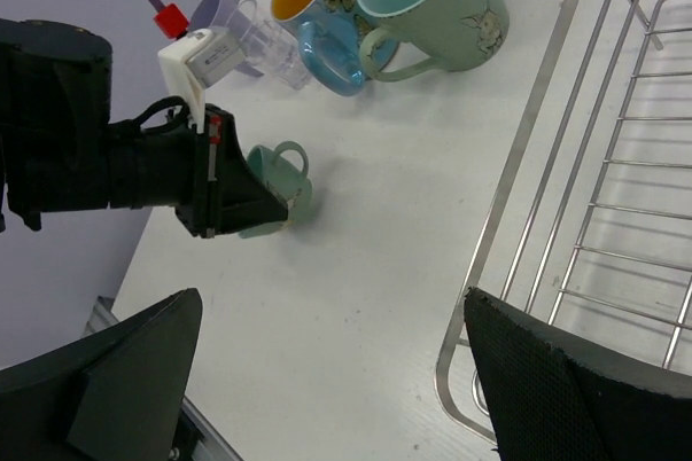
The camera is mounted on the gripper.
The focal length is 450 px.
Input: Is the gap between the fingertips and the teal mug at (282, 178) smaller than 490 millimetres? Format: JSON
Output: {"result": true}
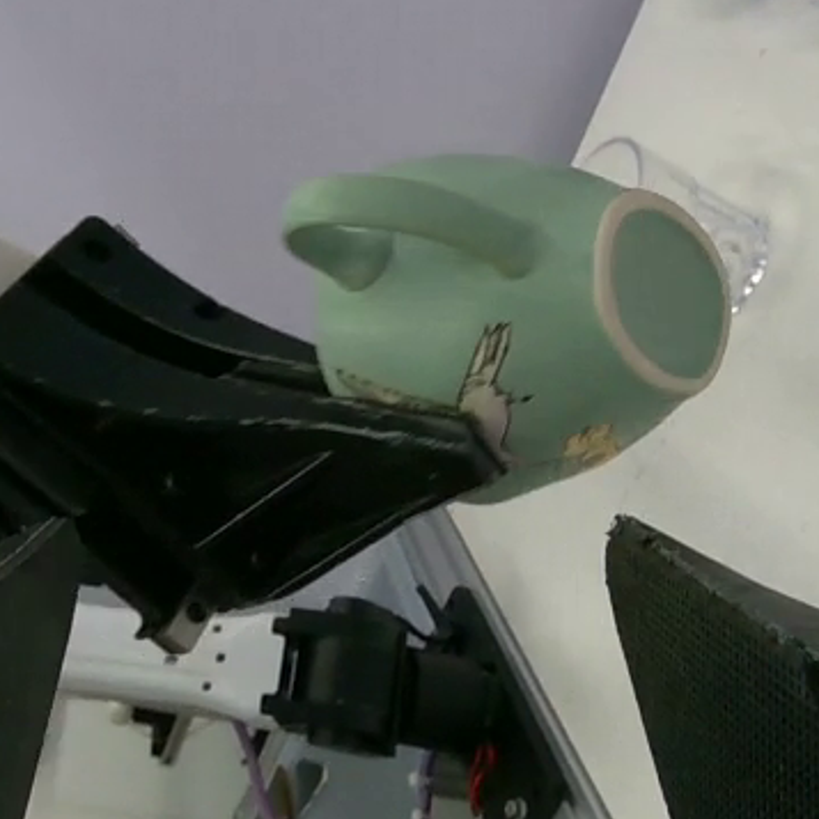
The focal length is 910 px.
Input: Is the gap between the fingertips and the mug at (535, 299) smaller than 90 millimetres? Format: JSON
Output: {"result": true}
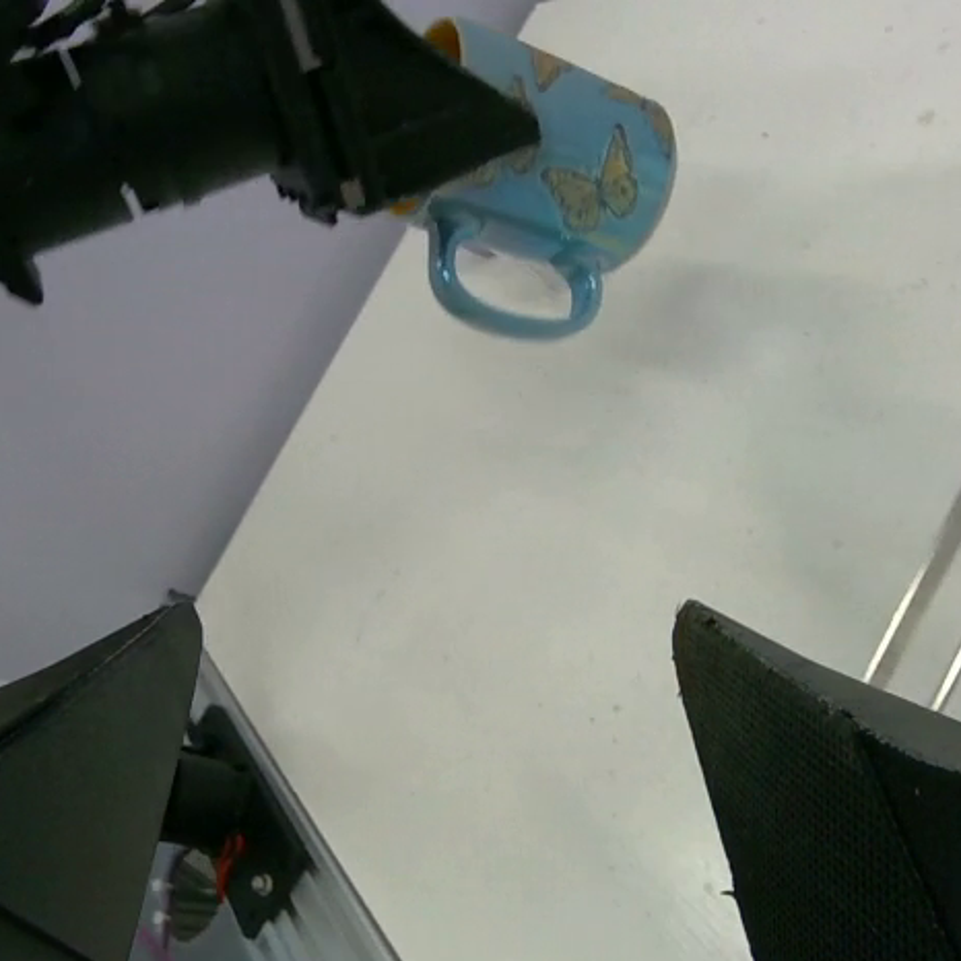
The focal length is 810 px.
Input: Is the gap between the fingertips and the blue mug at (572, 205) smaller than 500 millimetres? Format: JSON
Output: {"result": true}
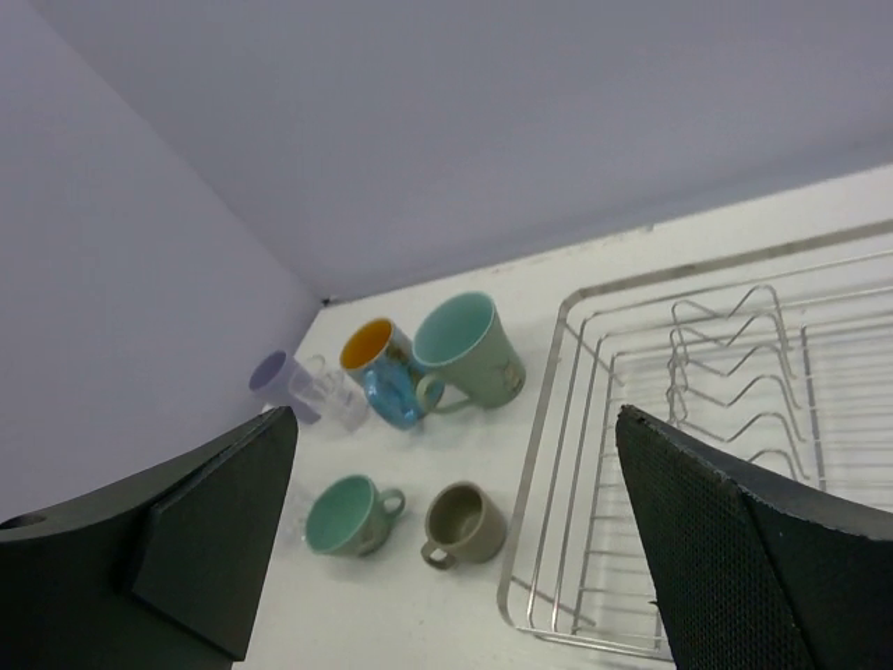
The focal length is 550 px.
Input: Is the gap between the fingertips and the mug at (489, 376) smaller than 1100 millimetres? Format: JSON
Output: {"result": true}
